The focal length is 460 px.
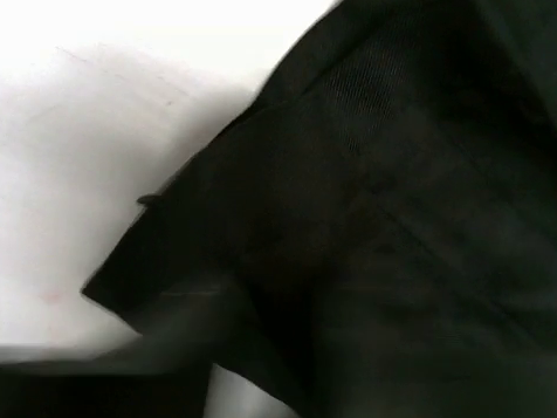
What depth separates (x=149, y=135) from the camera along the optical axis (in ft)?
0.518

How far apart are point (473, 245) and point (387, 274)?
0.143 ft

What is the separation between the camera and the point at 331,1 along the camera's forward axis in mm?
161

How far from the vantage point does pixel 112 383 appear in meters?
0.065

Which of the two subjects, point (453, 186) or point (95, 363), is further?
point (453, 186)

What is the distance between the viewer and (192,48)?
15.3 centimetres

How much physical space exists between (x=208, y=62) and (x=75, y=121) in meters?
0.047

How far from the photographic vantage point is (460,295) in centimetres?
21.9

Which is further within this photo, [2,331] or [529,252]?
[529,252]

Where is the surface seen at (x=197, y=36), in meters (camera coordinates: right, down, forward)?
(-0.027, -0.056, 0.153)

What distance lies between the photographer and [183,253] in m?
0.166

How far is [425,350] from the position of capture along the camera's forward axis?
0.079 meters

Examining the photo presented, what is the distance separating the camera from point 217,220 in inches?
6.55

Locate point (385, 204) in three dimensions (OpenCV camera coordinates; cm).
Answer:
(4.5, -0.2, 19.1)

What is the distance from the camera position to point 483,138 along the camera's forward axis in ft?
0.610

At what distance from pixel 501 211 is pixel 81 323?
18.3 cm

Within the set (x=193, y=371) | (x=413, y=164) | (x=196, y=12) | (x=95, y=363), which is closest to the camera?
(x=95, y=363)

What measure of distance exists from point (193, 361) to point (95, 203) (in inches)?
2.97

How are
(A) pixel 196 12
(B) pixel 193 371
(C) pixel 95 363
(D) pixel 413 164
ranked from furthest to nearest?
1. (D) pixel 413 164
2. (A) pixel 196 12
3. (B) pixel 193 371
4. (C) pixel 95 363

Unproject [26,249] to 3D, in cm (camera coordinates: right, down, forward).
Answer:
(-8.6, 1.4, 15.8)

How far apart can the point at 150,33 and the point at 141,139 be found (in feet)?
0.112
